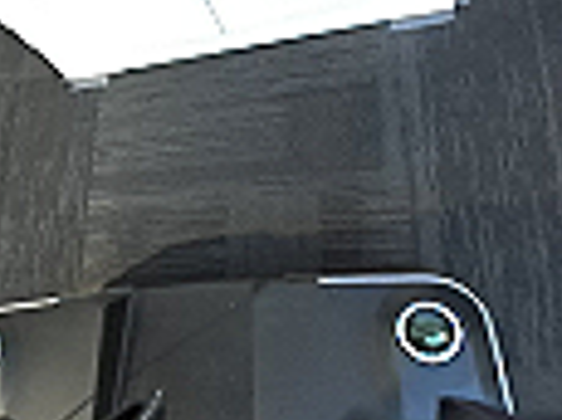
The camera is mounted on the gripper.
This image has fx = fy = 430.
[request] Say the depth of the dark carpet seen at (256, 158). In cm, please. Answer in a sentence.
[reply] The camera is separated from the dark carpet seen at (256, 158) by 80.8 centimeters.
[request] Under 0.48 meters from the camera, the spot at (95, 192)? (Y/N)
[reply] N.
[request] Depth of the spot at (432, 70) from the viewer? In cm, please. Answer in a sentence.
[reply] From where the picture was taken, the spot at (432, 70) is about 78.4 centimeters away.
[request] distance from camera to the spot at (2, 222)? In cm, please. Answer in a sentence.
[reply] From the viewpoint of this photo, the spot at (2, 222) is 89.2 centimeters away.
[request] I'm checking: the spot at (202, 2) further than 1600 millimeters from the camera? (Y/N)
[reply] N.
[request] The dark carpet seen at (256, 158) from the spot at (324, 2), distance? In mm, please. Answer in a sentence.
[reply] Between the dark carpet seen at (256, 158) and the spot at (324, 2), the distance is 298 millimeters.
